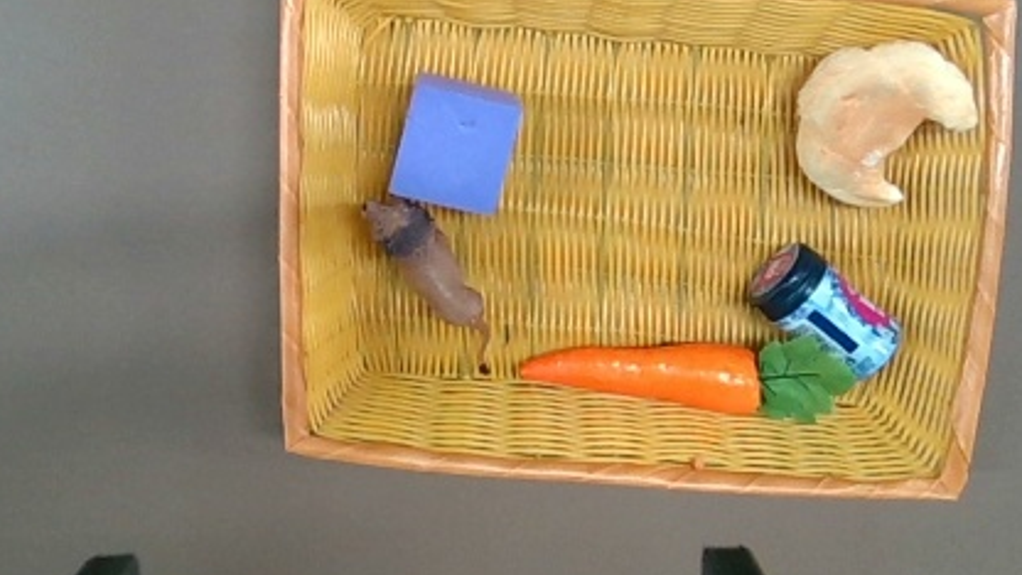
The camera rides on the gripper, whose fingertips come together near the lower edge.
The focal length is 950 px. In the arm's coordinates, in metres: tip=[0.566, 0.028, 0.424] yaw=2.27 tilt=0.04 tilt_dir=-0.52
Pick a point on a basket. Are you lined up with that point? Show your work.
Basket: pixel (657, 183)
Going straight down, the gripper lands at: (489, 227)
Offset right in the picture: about 0.101 m
Offset up in the picture: about 0.026 m
Picture right, in the arm's axes = (cos(yaw), sin(yaw)) = (cos(2.27), sin(2.27)) = (-0.644, 0.765)
Picture up, in the arm's axes = (-sin(yaw), cos(yaw)) = (-0.765, -0.644)
Move = offset right * picture right + offset up * picture up = 0.101 * (-0.644, 0.765) + 0.026 * (-0.765, -0.644) = (-0.085, 0.061) m
Goal = tip + move = (0.566, 0.028) + (-0.085, 0.061) = (0.481, 0.089) m
Length of the move = sqrt((-0.085)^2 + 0.061^2) = 0.105 m
Lined up (within 0.02 m)? 0.105 >= 0.02, so no
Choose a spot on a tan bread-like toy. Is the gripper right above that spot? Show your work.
Tan bread-like toy: pixel (863, 104)
Going straight down, the gripper lands at: (489, 227)
Offset right in the picture: about 0.205 m
Offset up in the picture: about 0.073 m
Picture right, in the arm's axes = (cos(yaw), sin(yaw)) = (cos(2.27), sin(2.27)) = (-0.644, 0.765)
Picture up, in the arm's axes = (-sin(yaw), cos(yaw)) = (-0.765, -0.644)
Move = offset right * picture right + offset up * picture up = 0.205 * (-0.644, 0.765) + 0.073 * (-0.765, -0.644) = (-0.188, 0.110) m
Goal = tip + move = (0.566, 0.028) + (-0.188, 0.110) = (0.378, 0.138) m
Length of the move = sqrt((-0.188)^2 + 0.110^2) = 0.218 m
Lined up (within 0.02 m)? 0.218 >= 0.02, so no
